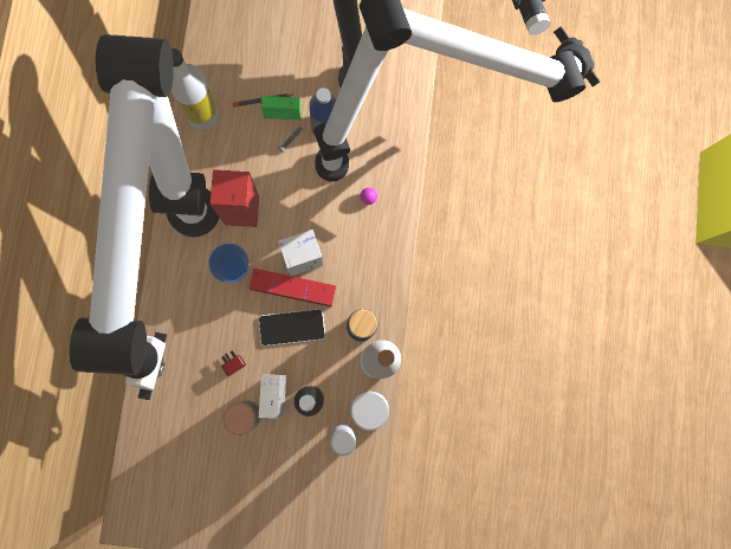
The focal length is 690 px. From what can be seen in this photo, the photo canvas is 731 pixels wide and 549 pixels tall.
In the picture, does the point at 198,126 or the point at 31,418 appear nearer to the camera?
the point at 31,418

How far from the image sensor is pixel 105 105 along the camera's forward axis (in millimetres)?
1446

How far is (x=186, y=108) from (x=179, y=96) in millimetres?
60

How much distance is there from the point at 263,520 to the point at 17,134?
917 mm

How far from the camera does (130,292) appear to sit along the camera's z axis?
1.11 m

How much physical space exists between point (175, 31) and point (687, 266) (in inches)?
77.68

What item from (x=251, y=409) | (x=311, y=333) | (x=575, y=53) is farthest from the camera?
(x=311, y=333)

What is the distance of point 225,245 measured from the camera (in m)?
1.50

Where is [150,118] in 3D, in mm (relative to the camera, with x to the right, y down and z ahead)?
(-339, -245, 1094)

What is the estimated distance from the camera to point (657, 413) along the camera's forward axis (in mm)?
2518

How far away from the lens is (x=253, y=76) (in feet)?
5.40

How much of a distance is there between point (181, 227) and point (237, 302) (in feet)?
0.68

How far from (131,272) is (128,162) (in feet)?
0.57

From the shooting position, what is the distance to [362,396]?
1.51 m

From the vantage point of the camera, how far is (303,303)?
61.96 inches

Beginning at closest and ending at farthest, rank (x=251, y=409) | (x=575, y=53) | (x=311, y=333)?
(x=575, y=53), (x=251, y=409), (x=311, y=333)

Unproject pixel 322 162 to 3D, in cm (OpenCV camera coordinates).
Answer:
(-9.9, -25.5, 158.4)

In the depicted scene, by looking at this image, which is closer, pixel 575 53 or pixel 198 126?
pixel 575 53

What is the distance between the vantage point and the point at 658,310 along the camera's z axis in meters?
2.57

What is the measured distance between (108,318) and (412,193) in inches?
30.78

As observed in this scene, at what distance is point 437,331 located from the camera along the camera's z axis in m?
2.52

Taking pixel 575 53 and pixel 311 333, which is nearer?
pixel 575 53

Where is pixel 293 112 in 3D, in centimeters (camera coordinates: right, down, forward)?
(-16.4, -37.1, 159.2)
